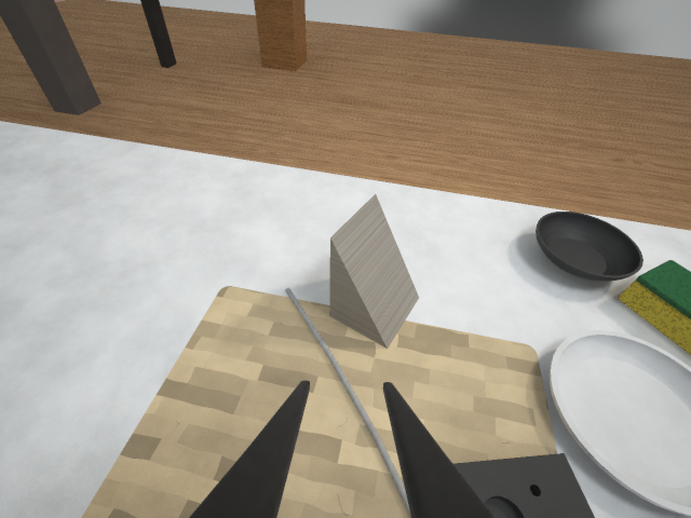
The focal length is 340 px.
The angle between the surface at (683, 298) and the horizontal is 0°.
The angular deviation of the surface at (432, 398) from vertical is 90°.
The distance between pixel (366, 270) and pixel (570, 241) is 283 millimetres.
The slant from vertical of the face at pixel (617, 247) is 41°.
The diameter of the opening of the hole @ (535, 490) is 7 millimetres.
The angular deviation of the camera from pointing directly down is 44°.
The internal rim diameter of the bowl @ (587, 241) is 101 millimetres.
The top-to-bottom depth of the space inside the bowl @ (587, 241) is 24 millimetres.
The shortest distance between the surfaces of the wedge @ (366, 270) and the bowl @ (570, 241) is 149 millimetres.
